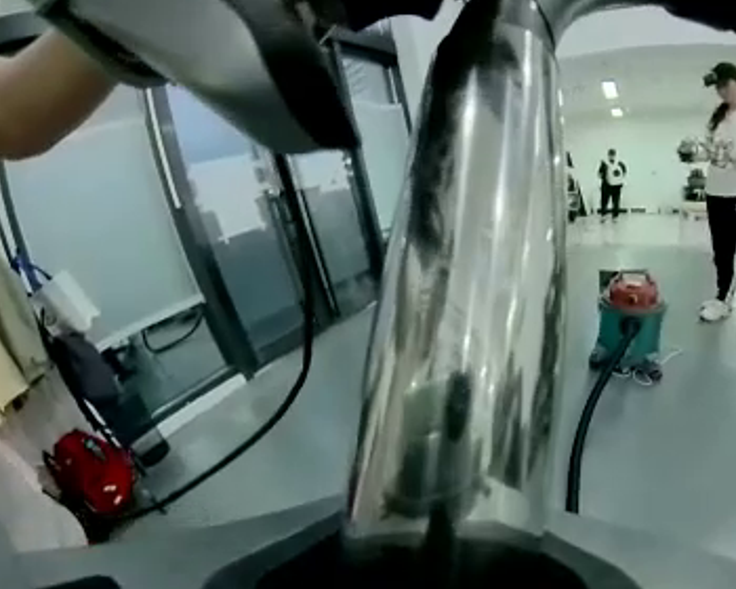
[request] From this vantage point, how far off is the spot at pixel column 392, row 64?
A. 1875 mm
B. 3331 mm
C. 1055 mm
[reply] B
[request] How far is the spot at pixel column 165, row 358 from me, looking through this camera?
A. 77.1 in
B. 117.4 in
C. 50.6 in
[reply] A
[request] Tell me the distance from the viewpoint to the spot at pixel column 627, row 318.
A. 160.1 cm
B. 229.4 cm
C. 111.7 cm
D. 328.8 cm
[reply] C
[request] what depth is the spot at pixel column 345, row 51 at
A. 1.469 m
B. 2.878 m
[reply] B
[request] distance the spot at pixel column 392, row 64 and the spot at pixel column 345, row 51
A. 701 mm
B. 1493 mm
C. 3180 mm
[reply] A
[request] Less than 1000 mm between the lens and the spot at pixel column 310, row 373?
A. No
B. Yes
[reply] A
